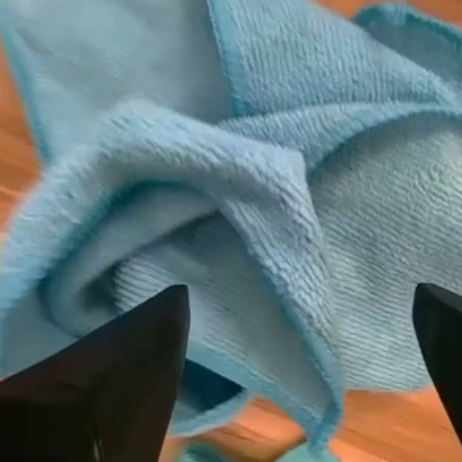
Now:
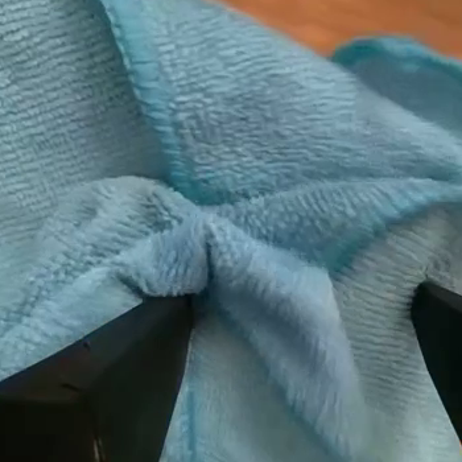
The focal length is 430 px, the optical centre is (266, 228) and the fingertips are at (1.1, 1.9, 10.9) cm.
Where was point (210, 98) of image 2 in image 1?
[262, 41]
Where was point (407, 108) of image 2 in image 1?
[404, 56]
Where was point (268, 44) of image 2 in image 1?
[304, 7]
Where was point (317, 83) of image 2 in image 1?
[337, 35]
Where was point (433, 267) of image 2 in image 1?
[418, 177]
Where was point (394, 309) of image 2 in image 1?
[382, 205]
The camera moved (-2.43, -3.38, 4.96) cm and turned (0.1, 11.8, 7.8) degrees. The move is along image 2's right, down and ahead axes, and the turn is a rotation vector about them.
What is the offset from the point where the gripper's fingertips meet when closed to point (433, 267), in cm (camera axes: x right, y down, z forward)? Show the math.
Same point in image 1: (418, 177)
Lens distortion: small
Corrected for the turn = (418, 177) rotated by (-0.1, -11.8, -7.8) degrees = (316, 167)
Shift in x = 316 - 433 = -117 px
Pixels from centre = 316 - 266 = 50 px
Depth = (focal length * move right - pixels from centre * move ahead) / shift = (430 * (-2.43) - 50 * 4.96) / (-117) = (-1044.9 - 248) / (-117) = -1292.9 / (-117) = 11.1 cm
Right of the camera = (x - centre x) * depth / focal length = (433 - 266) * 11.1 / 430 = 4.3 cm
Down from the camera = (y - centre y) * depth / focal length = (267 - 228) * 11.1 / 430 = 1.0 cm
Offset = (right, down, depth) - fingertips = (4.3, 1.0, 11.1) - (1.1, 1.9, 10.9) = (3.2, -0.9, 0.2) cm
If I closed now, would that point be between the fingertips? maybe
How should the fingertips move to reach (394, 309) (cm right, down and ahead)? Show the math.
Same point in image 1: (382, 205)
Lens distortion: small
Corrected for the turn = (382, 205) rotated by (-0.1, -11.8, -7.8) degrees = (287, 197)
Shift in y = 197 - 309 = -112 px
Pixels from centre = 197 - 228 = -31 px
Depth = (focal length * move down - pixels from centre * move ahead) / shift = (430 * (-3.38) - (-31) * 4.96) / (-112) = (-1453.4 - (-153.76)) / (-112) = -1299.64 / (-112) = 11.6 cm
Right of the camera = (x - centre x) * depth / focal length = (394 - 266) * 11.6 / 430 = 3.5 cm
Down from the camera = (y - centre y) * depth / focal length = (309 - 228) * 11.6 / 430 = 2.2 cm
Offset = (right, down, depth) - fingertips = (3.5, 2.2, 11.6) - (1.1, 1.9, 10.9) = (2.4, 0.3, 0.7) cm
If I closed now, would that point be between the fingertips? maybe
